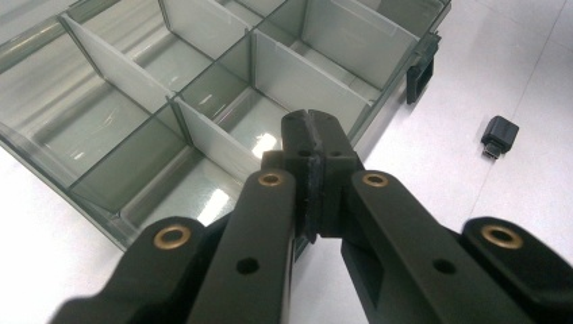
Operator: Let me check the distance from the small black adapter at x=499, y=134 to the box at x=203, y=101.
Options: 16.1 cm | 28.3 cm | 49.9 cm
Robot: 16.1 cm
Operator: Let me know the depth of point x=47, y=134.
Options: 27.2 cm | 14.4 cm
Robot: 14.4 cm
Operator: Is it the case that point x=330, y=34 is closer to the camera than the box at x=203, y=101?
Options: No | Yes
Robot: No
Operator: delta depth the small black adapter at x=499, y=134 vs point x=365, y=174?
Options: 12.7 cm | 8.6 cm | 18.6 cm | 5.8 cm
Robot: 8.6 cm
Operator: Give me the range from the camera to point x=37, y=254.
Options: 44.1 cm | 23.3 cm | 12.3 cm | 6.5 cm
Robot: 12.3 cm
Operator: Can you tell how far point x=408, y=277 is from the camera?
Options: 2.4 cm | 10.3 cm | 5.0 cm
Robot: 5.0 cm
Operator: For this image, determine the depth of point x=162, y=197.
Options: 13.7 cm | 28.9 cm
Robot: 13.7 cm
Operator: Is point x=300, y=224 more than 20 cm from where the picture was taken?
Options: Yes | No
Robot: No
